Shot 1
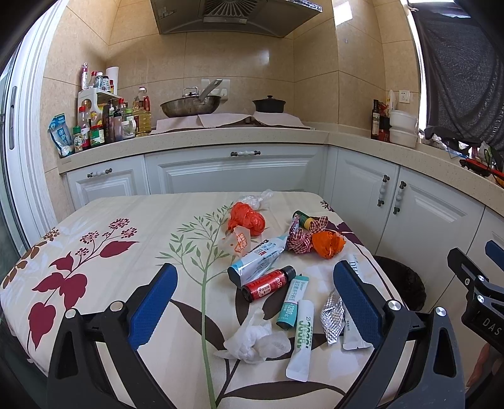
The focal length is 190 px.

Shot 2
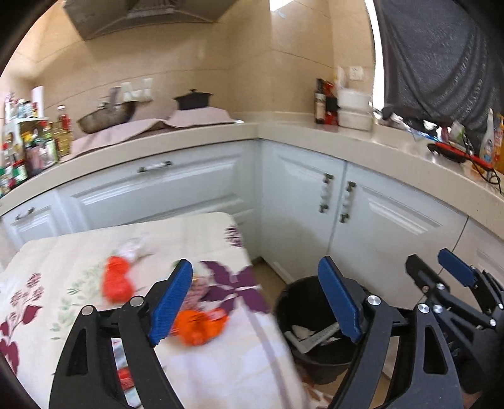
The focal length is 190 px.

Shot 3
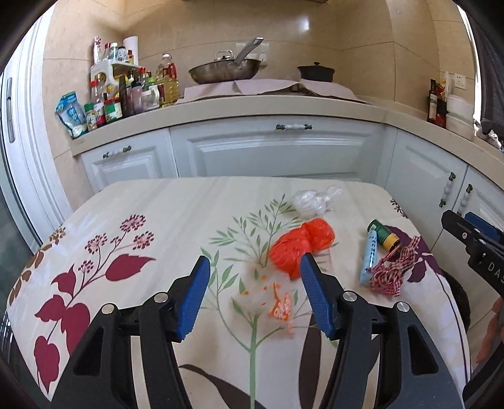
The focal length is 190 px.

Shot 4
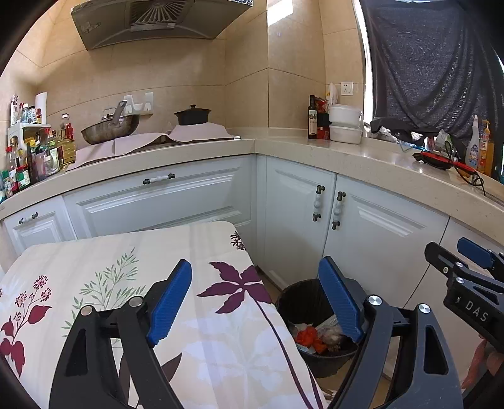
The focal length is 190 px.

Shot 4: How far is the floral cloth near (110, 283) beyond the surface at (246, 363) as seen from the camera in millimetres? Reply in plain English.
Roughly 90 millimeters farther from the camera.
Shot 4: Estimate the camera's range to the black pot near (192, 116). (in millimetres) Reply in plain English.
Close to 821 millimeters.
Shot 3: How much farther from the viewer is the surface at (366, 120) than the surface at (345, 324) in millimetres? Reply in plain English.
506 millimeters.
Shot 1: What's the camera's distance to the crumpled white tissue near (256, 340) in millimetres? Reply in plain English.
Close to 139 millimeters.
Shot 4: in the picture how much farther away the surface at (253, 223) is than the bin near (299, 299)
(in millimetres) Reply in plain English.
The surface at (253, 223) is farther by 418 millimeters.
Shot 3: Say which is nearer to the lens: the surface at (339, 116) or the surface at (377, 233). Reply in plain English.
The surface at (377, 233), I think.
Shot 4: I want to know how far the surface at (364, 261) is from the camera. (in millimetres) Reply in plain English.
It's about 480 millimeters away.
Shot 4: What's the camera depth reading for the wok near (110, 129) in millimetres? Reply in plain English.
569 millimeters or so.
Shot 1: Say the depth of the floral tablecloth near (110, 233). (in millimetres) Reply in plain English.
It's 325 millimeters away.
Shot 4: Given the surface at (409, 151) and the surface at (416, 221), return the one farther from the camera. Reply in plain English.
That's the surface at (409, 151).
